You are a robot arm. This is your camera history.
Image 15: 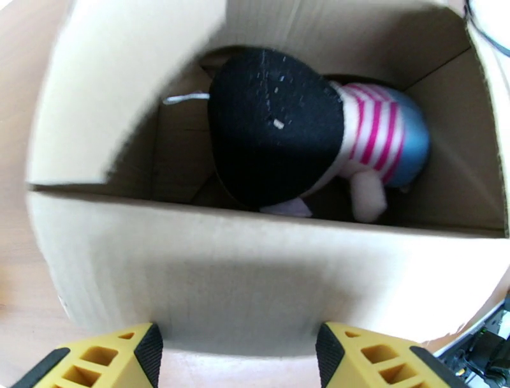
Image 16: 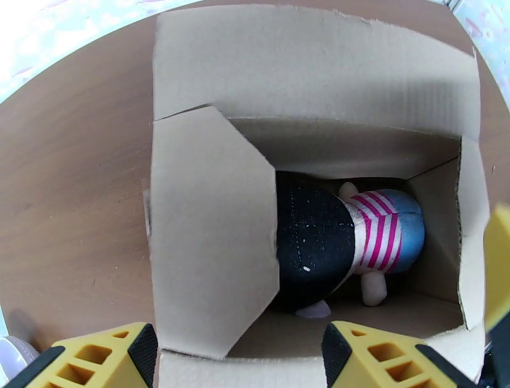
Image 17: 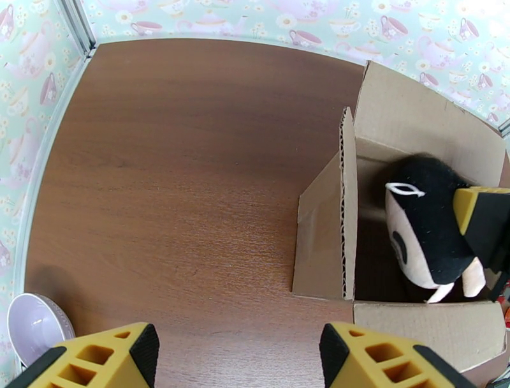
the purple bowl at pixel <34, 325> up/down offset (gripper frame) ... 187 millimetres down
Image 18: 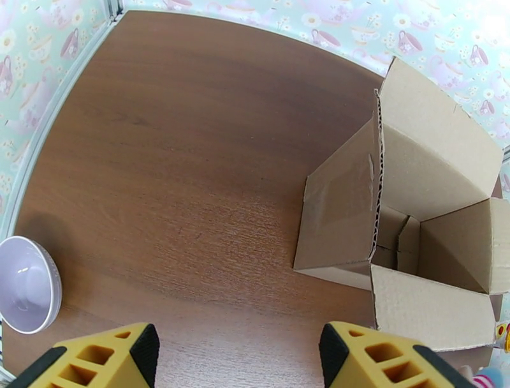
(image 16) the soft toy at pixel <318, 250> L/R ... Right
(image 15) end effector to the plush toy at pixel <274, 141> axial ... 78 millimetres
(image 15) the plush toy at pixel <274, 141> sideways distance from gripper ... 15 millimetres right
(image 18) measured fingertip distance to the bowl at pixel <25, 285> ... 333 millimetres
